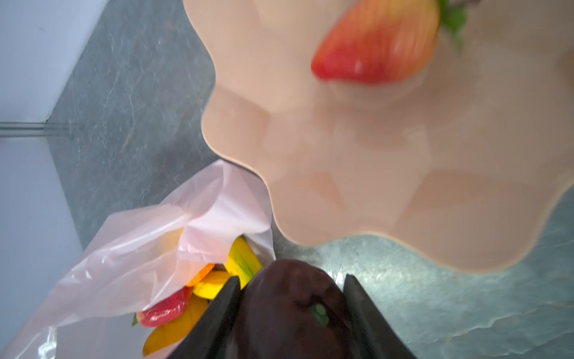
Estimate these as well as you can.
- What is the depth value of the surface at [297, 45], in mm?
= 166
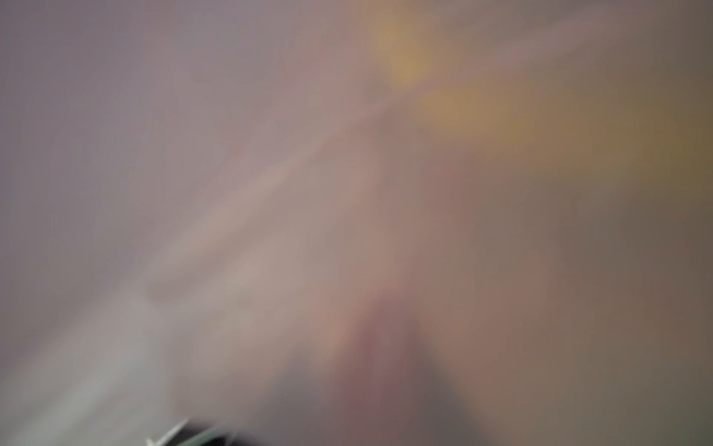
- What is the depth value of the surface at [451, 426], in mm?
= 58
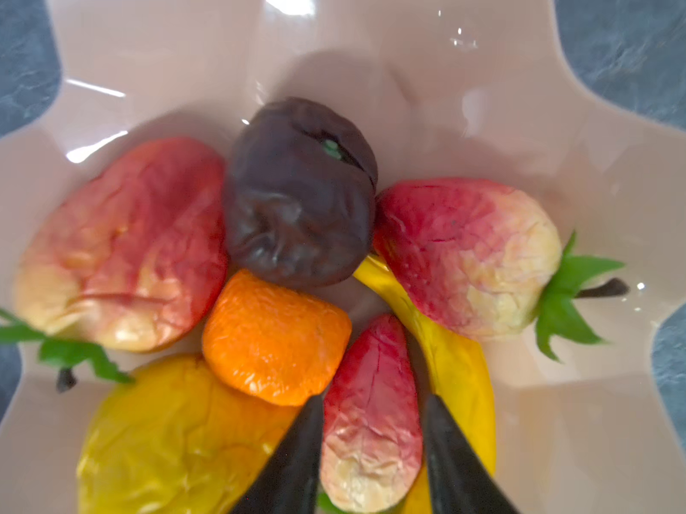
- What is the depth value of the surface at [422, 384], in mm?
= 116
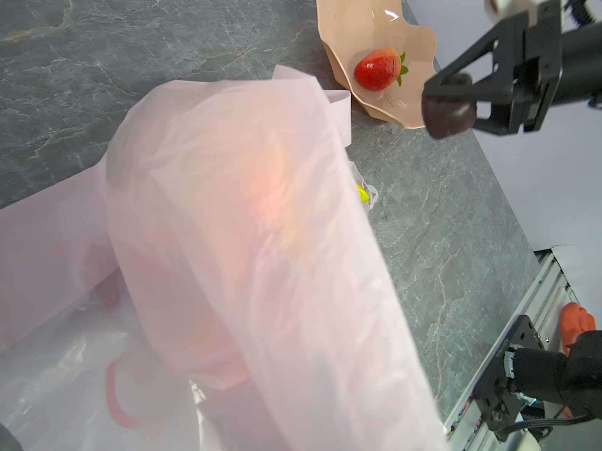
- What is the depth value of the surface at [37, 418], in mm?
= 172
